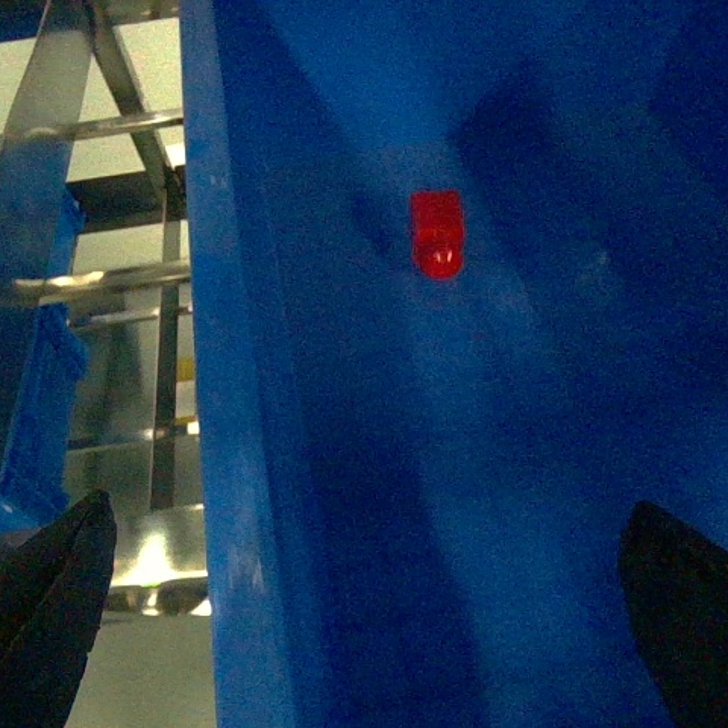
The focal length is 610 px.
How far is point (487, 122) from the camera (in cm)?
47.8
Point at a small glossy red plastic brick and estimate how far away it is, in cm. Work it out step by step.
Position in the image: (437, 234)
Edges: (438, 190), (438, 279)
Size in pixels = 279 - 190 = 89 px
Physical size ~ 6.0 cm
Depth = focal length * physical size / size in pixels = 610 * 6.0 / 89 = 41.1 cm
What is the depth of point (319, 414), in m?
0.360
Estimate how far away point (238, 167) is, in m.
0.260
